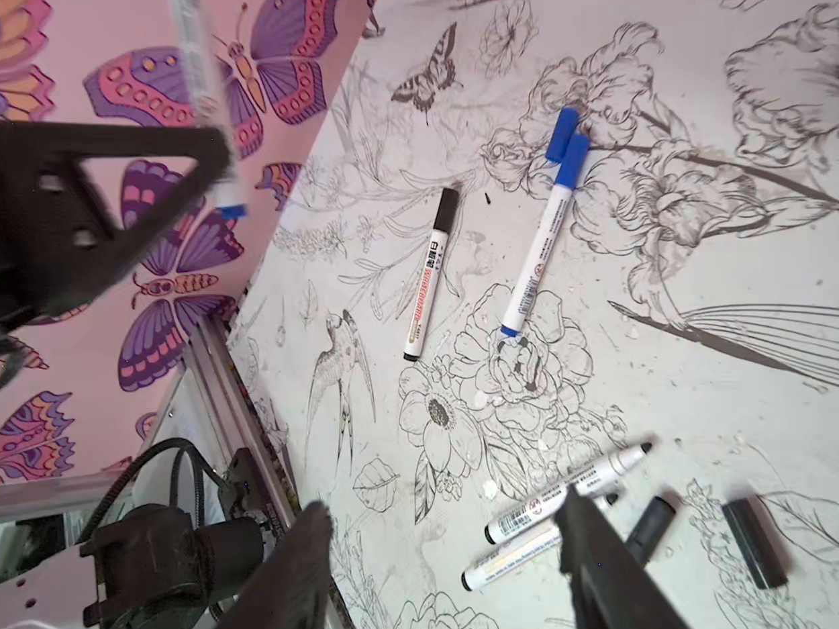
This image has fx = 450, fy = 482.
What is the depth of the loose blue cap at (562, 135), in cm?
28.9
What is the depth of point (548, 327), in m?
0.31
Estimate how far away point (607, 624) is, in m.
0.07
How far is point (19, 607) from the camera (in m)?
0.32
